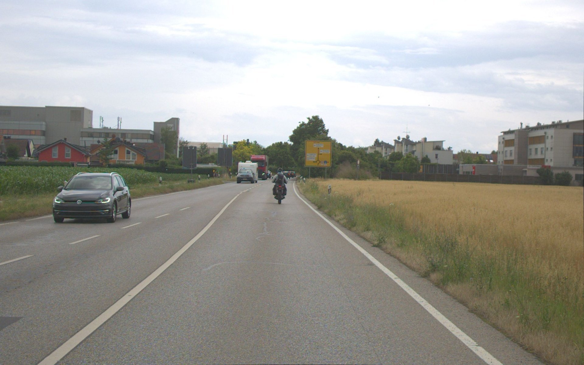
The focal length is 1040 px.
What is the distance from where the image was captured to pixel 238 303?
1258 cm

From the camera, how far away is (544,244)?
16.3 m

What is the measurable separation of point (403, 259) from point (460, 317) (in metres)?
8.22

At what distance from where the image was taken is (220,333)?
1023cm

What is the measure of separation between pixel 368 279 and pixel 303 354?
681 centimetres

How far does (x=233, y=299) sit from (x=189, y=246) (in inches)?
362

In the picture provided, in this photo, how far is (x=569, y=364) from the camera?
8345mm

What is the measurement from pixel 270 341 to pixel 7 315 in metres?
3.09

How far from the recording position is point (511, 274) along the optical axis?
14.3 m

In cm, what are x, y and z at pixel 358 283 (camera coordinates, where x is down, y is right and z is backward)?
(151, 100, -1515)

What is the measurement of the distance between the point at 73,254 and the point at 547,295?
998 centimetres

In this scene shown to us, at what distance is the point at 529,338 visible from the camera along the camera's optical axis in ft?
32.0

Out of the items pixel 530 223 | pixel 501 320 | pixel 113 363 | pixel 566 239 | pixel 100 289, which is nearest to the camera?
pixel 113 363

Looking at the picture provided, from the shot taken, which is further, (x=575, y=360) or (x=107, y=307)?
(x=107, y=307)

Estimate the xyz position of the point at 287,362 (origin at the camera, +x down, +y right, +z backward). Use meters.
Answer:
(1.51, -0.02, -8.64)

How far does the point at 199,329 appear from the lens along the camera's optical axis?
1032cm

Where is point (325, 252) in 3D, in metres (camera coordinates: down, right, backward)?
(1.49, 0.72, -21.24)

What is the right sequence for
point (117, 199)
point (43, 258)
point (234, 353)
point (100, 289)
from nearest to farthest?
point (234, 353) → point (100, 289) → point (43, 258) → point (117, 199)

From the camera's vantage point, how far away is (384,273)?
1687cm

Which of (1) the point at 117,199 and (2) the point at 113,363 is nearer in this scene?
(2) the point at 113,363

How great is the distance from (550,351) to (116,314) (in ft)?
15.5

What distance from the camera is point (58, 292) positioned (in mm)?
13162
